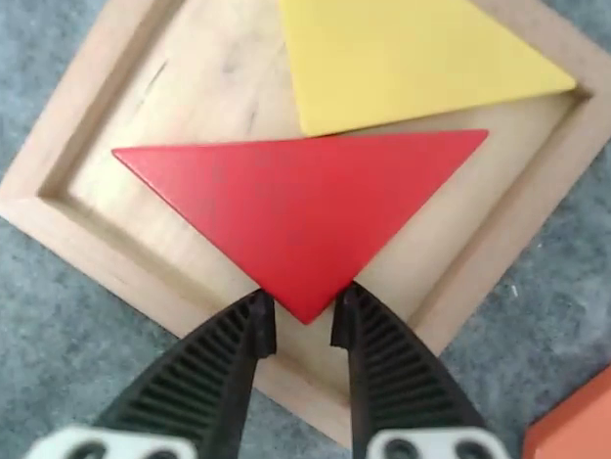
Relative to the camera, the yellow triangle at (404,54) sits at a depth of 10.7 cm.
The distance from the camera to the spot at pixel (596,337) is 12.1 cm.
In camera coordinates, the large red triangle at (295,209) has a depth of 11.1 cm.
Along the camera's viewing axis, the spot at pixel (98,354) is 13.1 cm out.
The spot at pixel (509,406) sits 12.6 cm from the camera.
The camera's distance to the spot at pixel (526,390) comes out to 12.6 cm.
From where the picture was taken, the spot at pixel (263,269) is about 11.2 cm away.
